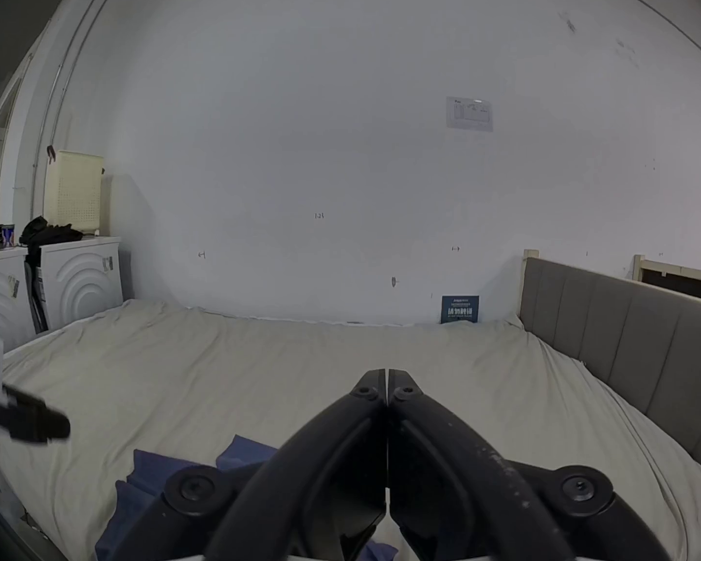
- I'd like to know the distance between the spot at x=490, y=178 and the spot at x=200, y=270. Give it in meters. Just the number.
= 1.502
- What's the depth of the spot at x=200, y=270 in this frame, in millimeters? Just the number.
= 1338
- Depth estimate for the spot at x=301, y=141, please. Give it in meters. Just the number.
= 1.149
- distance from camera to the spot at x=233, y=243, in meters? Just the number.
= 1.283
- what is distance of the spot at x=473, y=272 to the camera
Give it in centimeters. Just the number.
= 116.1
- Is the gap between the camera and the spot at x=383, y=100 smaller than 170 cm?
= yep
